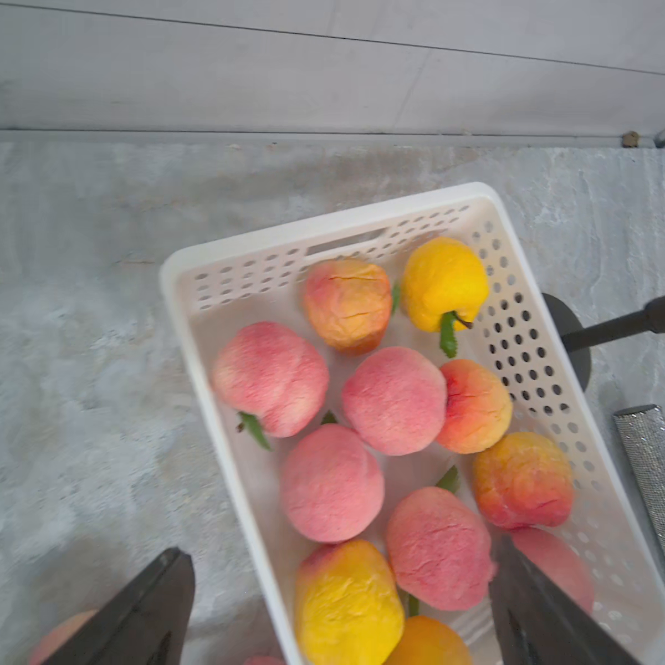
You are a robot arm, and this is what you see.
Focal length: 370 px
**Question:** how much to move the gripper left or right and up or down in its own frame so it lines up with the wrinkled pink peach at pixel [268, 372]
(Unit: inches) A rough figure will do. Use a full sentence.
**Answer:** Aligning the claw with the wrinkled pink peach at pixel [268, 372] in the gripper frame takes 2 inches to the left and 1 inch down.

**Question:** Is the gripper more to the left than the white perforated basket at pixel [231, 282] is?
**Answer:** No

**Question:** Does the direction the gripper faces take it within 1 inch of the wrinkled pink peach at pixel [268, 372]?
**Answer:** No

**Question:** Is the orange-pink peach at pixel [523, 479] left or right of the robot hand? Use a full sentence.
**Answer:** To grasp the orange-pink peach at pixel [523, 479], the jaws have to slide right.

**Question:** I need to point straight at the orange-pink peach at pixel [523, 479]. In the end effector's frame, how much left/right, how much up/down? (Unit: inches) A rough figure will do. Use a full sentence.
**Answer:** Aligning the claw with the orange-pink peach at pixel [523, 479] in the tool frame takes 5 inches to the right and 4 inches down.

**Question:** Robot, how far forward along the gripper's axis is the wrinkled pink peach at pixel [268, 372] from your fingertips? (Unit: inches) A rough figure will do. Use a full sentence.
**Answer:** The approach depth from the fingertips to the wrinkled pink peach at pixel [268, 372] is about 5 inches.

